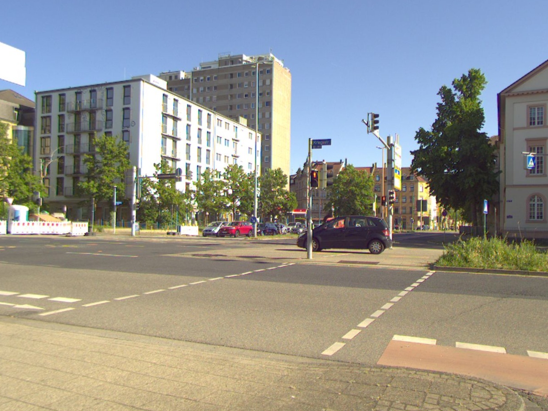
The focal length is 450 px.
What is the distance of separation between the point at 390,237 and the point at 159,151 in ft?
154

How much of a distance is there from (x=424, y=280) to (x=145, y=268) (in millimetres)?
6646

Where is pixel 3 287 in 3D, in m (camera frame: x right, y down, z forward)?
(-4.91, 1.42, 8.16)

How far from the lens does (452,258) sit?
12748 mm

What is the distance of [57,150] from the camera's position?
6157 cm

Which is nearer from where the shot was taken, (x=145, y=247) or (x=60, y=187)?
(x=145, y=247)

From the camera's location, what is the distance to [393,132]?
27244mm

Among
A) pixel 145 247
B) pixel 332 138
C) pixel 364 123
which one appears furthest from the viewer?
pixel 364 123

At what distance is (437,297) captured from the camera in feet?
26.1

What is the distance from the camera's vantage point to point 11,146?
178ft

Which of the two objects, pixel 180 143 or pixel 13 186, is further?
pixel 180 143

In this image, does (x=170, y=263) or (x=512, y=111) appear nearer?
(x=170, y=263)

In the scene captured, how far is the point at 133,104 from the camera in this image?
56.9 metres

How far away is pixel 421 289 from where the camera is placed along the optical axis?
28.8 ft

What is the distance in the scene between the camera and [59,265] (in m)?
11.4

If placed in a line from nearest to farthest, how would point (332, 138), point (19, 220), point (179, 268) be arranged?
point (179, 268) < point (332, 138) < point (19, 220)

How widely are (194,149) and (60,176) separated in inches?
758

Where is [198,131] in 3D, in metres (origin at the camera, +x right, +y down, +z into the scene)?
(-11.91, -11.17, 70.47)

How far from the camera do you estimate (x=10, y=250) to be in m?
14.9

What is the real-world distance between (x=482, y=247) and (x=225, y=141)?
221 ft

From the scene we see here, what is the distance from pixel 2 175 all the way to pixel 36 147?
13970 millimetres

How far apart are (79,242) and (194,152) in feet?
162

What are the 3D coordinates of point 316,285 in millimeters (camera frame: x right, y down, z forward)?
(845, 1550, 8979)
